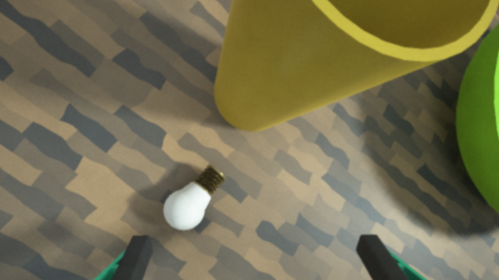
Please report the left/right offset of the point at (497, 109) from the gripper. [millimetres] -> 149 millimetres to the right
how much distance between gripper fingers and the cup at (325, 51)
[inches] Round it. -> 3 inches
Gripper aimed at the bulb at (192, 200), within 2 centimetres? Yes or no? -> no
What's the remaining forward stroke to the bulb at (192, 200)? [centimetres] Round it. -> 3 centimetres
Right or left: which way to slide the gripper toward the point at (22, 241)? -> left
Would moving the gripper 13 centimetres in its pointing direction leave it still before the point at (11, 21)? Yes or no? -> no
